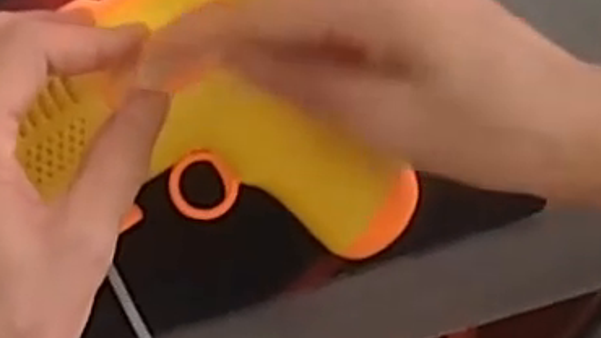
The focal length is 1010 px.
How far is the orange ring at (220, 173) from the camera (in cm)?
35.5
